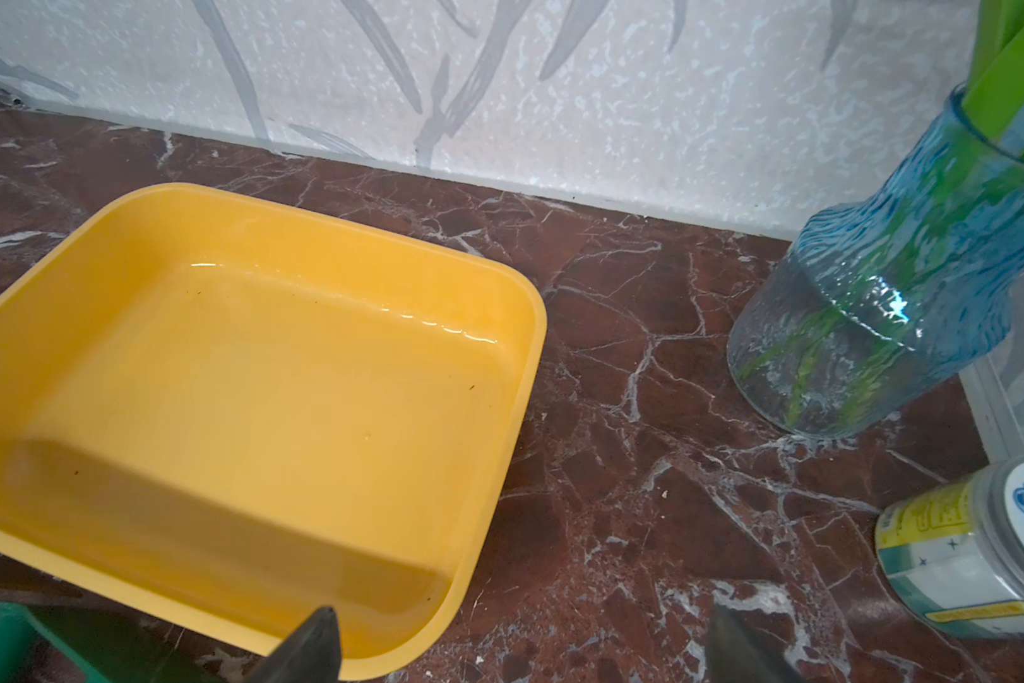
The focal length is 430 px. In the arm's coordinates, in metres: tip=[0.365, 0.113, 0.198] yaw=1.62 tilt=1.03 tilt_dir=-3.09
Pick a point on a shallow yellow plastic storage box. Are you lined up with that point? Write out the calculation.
Shallow yellow plastic storage box: at (228, 409)
Spot straight below the gripper: (520, 653)
Gap right in the picture ≈ -0.225 m
Gap up in the picture ≈ 0.146 m
Picture right, in the arm's axes = (cos(yaw), sin(yaw)) = (cos(1.62), sin(1.62)) = (-0.049, 0.999)
Picture up, in the arm's axes = (-sin(yaw), cos(yaw)) = (-0.999, -0.049)
Move = gap right × picture right + gap up × picture up = -0.225 × (-0.049, 0.999) + 0.146 × (-0.999, -0.049) = (-0.135, -0.232) m
New position = tip + move = (0.365, 0.113) + (-0.135, -0.232) = (0.230, -0.119) m
Distance to move = √((-0.135)² + (-0.232)²) = 0.268 m
Lined up (within 0.02 m)? 0.268 ≥ 0.02, so no
